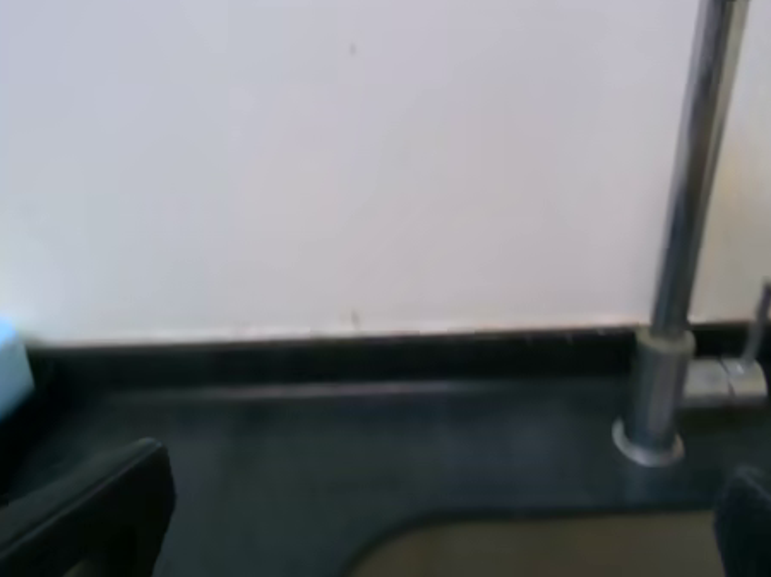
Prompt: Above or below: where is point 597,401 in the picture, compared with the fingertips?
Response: above

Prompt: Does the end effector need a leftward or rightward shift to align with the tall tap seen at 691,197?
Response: right

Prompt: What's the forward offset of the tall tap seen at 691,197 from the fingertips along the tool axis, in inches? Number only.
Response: 10.5

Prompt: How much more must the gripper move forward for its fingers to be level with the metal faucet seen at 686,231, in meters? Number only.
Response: 0.264

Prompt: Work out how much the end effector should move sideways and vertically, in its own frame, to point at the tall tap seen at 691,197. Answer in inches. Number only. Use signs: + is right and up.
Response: 5.8, -1.5

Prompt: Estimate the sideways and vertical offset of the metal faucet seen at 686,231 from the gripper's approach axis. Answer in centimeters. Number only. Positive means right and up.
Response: 14.9, -6.1

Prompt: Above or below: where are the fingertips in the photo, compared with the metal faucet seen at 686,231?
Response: below

